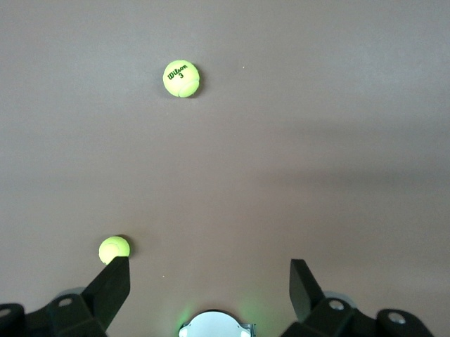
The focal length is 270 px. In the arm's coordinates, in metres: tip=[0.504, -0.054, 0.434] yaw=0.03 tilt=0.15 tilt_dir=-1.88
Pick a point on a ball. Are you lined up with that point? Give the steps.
Ball: at (180, 77)
Going straight down, the gripper lands at: (232, 153)
Offset right in the picture ~ -0.090 m
Offset up in the picture ~ 0.154 m
Picture right, in the arm's axes = (cos(yaw), sin(yaw)) = (cos(0.03), sin(0.03)) = (1.000, 0.030)
Picture up, in the arm's axes = (-sin(yaw), cos(yaw)) = (-0.030, 1.000)
Move = offset right * picture right + offset up * picture up = -0.090 * (1.000, 0.030) + 0.154 * (-0.030, 1.000) = (-0.095, 0.151) m
Target = tip + move = (0.504, -0.054) + (-0.095, 0.151) = (0.409, 0.097) m
Length of the move = sqrt((-0.095)**2 + 0.151**2) = 0.178 m
Lined up (within 0.02 m)? 0.178 >= 0.02, so no
